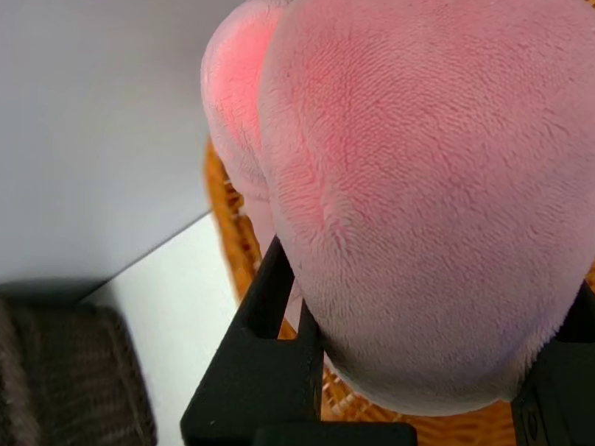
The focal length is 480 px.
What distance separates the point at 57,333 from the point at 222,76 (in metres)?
0.358

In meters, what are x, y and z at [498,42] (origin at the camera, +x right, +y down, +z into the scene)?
(0.027, -0.024, 0.061)

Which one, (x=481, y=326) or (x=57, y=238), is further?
(x=57, y=238)

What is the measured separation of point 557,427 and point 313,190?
0.047 m

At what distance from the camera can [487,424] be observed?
0.186 meters

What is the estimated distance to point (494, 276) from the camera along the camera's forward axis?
6.5 centimetres

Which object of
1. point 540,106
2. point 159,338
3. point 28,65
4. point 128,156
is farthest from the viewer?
point 159,338

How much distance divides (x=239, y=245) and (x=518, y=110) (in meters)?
0.181

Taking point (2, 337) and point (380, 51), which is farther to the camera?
point (2, 337)

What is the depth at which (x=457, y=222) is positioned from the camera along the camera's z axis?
0.063 meters

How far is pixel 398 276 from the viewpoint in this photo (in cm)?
6.8

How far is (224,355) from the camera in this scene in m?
0.077

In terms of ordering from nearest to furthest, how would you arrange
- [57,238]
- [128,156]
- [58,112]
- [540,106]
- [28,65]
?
[540,106] → [28,65] → [58,112] → [128,156] → [57,238]

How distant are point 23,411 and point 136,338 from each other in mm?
111

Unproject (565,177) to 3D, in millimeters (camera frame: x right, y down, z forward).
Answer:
(37, -6, 62)

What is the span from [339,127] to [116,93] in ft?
0.550

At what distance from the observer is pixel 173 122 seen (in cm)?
23.9

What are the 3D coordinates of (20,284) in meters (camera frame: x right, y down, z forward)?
(-0.210, 0.047, 0.400)

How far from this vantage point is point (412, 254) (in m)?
0.066

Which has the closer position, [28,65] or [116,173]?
[28,65]

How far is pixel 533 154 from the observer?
0.060m

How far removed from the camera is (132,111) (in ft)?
0.726

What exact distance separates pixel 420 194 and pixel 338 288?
0.019 metres
